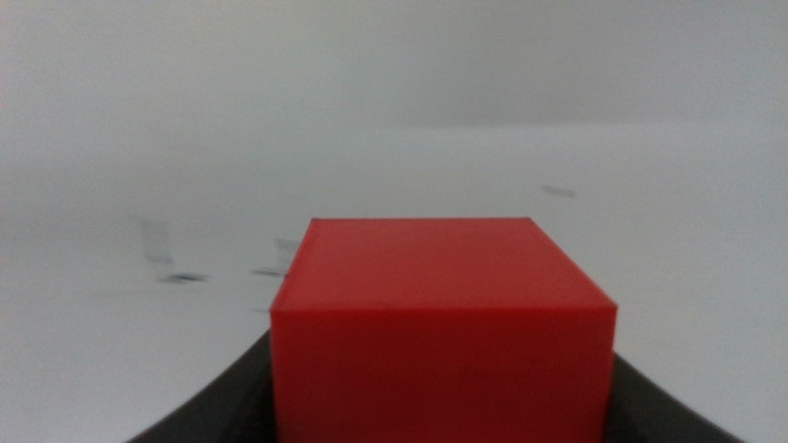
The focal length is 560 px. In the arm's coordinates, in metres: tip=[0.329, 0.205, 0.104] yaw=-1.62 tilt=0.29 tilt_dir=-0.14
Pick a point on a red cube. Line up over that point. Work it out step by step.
Red cube: pixel (442, 325)
Spot straight below the gripper: (420, 374)
Gap right in the picture ≈ 0.001 m
Gap up in the picture ≈ 0.019 m
Picture right, in the arm's axes = (cos(yaw), sin(yaw)) = (cos(-1.62), sin(-1.62)) = (-0.049, -0.999)
Picture up, in the arm's axes = (-sin(yaw), cos(yaw)) = (0.999, -0.049)
Move = gap right * picture right + gap up * picture up = 0.001 * (-0.049, -0.999) + 0.019 * (0.999, -0.049) = (0.019, -0.002) m
New position = tip + move = (0.329, 0.205) + (0.019, -0.002) = (0.348, 0.203) m
Distance to move = sqrt(0.019^2 + (-0.002)^2) = 0.019 m
Lined up already (within 0.02 m)? 0.019 < 0.02, so yes
